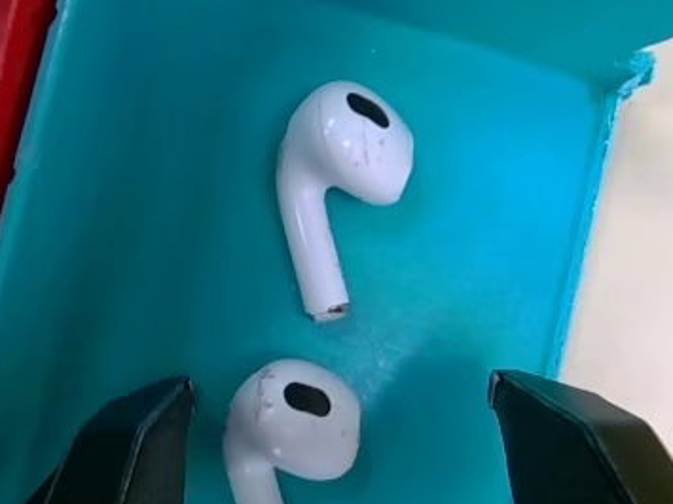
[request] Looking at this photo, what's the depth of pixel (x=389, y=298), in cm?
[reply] 11.4 cm
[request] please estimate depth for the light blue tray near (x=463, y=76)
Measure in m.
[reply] 0.119 m
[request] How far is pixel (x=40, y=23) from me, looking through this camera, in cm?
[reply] 7.9 cm
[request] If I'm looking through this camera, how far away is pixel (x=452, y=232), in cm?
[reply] 11.7 cm
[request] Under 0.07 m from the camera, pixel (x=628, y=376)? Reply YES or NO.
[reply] NO
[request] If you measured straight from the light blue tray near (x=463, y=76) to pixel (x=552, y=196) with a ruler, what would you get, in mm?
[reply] 23 mm
